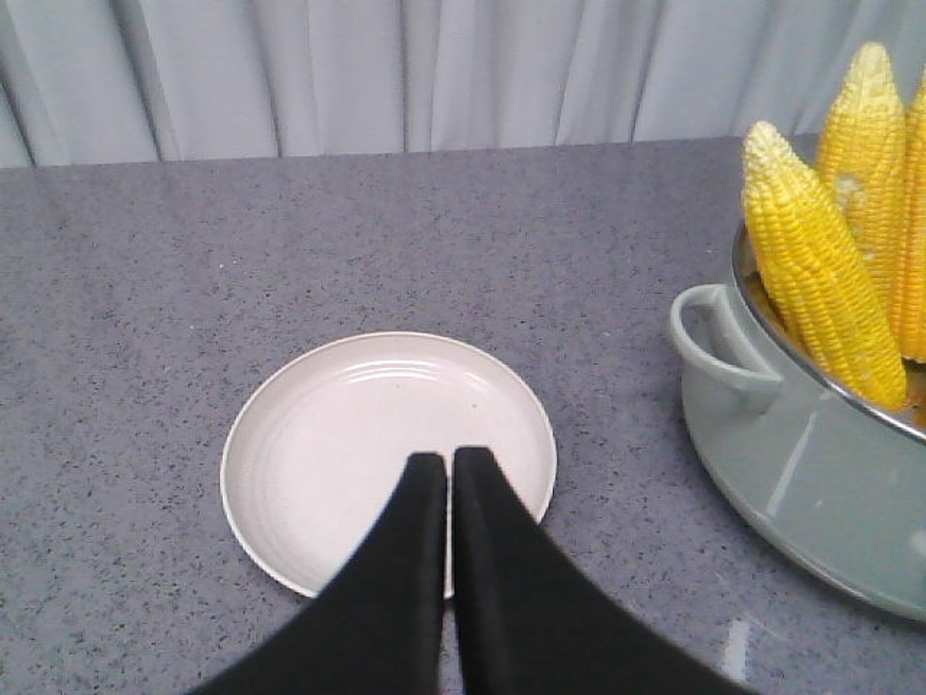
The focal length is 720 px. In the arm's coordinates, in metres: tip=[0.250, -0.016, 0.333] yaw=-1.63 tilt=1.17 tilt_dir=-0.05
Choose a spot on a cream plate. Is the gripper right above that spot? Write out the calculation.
Cream plate: pixel (323, 437)
Where the gripper would land: below the picture
Offset right in the picture ≈ -0.076 m
Offset up in the picture ≈ 0.211 m
Picture right, in the arm's axes = (cos(yaw), sin(yaw)) = (cos(-1.63), sin(-1.63)) = (-0.059, -0.998)
Picture up, in the arm's axes = (-sin(yaw), cos(yaw)) = (0.998, -0.059)
Move = offset right · picture right + offset up · picture up = -0.076 · (-0.059, -0.998) + 0.211 · (0.998, -0.059) = (0.215, 0.063) m
Target = tip + move = (0.250, -0.016) + (0.215, 0.063) = (0.465, 0.047) m
Length of the move = √(0.215² + 0.063²) = 0.224 m
Lined up (within 0.02 m)? 0.224 ≥ 0.02, so no
